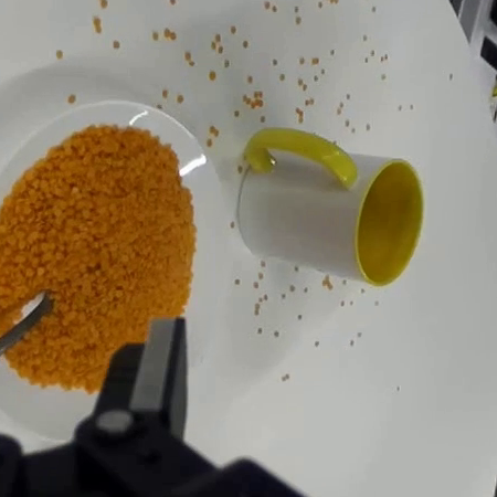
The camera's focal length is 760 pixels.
Before I go further, how long is the yellow-handled mug? Give it in inches.
=> 4.8
Looking at this photo, what's the depth of the white plate located at [46, 411]? Give it in inches.
=> 15.7
